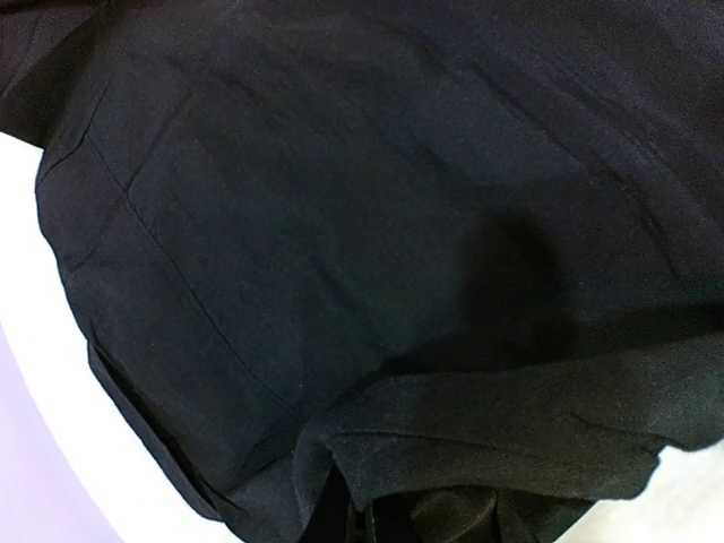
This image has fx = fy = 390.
Find the distance between the surface at x=233, y=246 and the camera. (Unit: metres) A rough figure will do. Just the number. -> 0.19
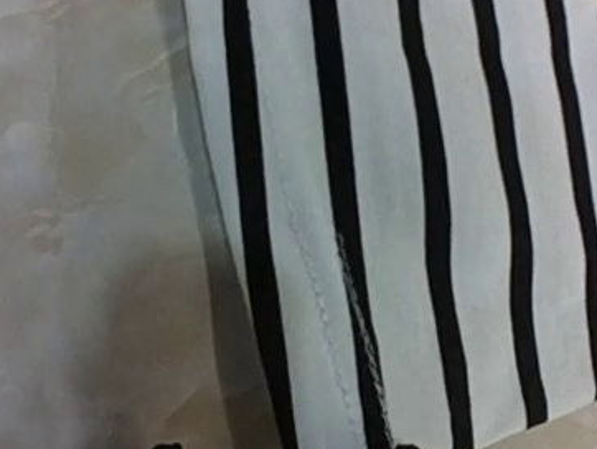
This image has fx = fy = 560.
Find the distance between the surface at x=192, y=200 and the camera. (Unit: metres) A rough figure will do. Just the number. -> 0.11
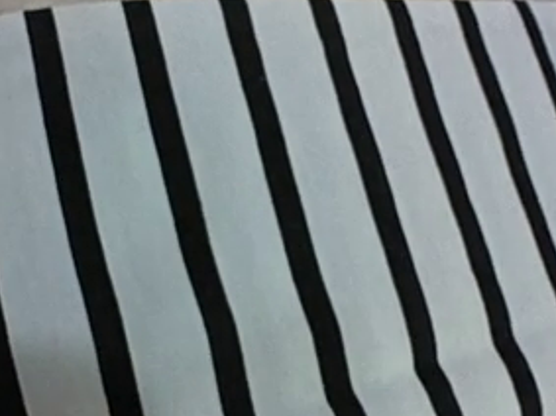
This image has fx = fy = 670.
Find the distance between the surface at x=437, y=97 and the camera. (Unit: metres) A rough figure will do. Just the number. -> 0.14
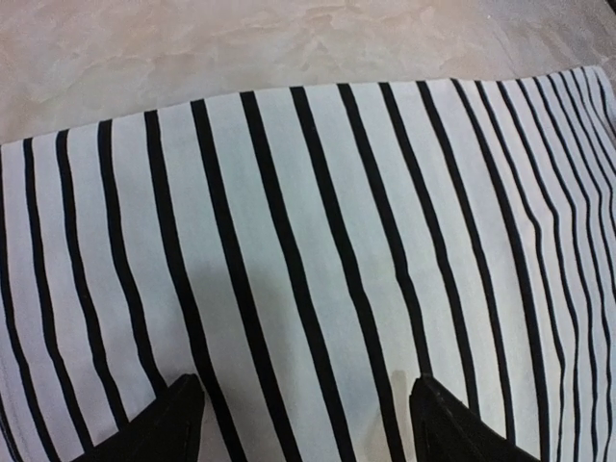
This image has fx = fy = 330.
Find the distance between the surface at x=568, y=376 and the camera. (Unit: metres) A rough figure will do. Just the number. -> 0.12
